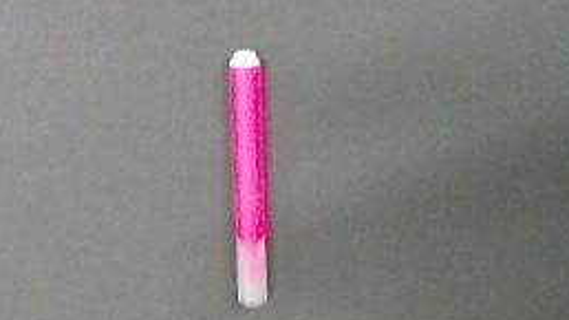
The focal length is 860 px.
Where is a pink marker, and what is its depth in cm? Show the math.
Location: (243, 69)
Opposite edges: (244, 51), (254, 307)
Size in the image = √((254 − 244)² + (307 − 51)²) = 256 px
Physical size ≈ 13.7 cm
Depth = focal length × physical size / size in the image = 860 × 13.7 / 256 = 46.0 cm
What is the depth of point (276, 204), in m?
0.454
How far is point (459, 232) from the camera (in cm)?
46.1
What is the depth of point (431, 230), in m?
0.460
